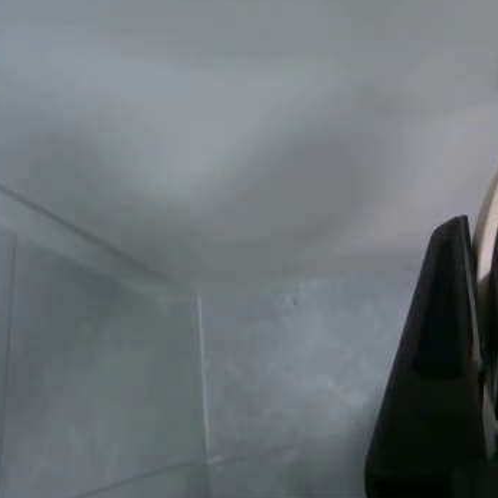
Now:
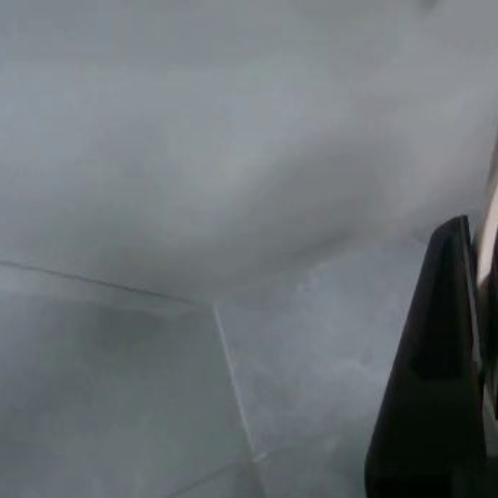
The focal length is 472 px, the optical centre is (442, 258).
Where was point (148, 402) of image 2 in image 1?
[128, 384]
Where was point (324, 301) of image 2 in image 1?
[309, 315]
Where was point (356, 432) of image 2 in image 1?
[316, 449]
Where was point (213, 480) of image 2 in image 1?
[169, 475]
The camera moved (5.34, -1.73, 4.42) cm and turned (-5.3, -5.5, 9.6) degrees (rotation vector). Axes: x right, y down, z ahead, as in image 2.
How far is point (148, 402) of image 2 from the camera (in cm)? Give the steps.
In image 1: (128, 384)
Lens distortion: too large to triangulate
Depth ≈ 52.7 cm
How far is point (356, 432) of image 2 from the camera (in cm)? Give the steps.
In image 1: (316, 449)
Lens distortion: small
Corrected for the turn = (316, 449) rotated by (5.3, 5.5, -9.6) degrees = (395, 411)
Disparity in x = 395 - 356 = 39 px
Pixels from centre = 395 - 442 = -47 px
Depth = (focal length × move right - pixels from centre × move ahead) / disparity = (472 × 5.34 - (-47) × 4.42) / 39 = (2520.48 - (-207.74)) / 39 = 2728.22 / 39 = 70.0 cm
